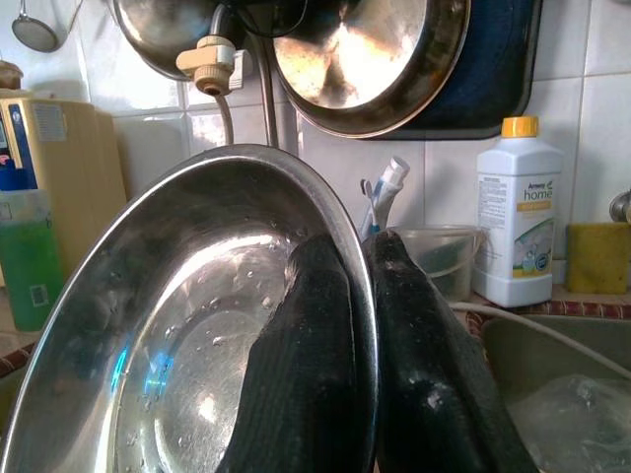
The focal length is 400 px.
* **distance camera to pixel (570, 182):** 0.52 m.
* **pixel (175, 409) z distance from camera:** 0.16 m.
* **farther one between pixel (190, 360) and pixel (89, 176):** Pixel (89, 176).
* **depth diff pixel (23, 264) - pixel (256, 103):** -0.15 m.
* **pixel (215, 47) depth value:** 0.40 m.
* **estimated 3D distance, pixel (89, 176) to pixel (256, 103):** 0.28 m.
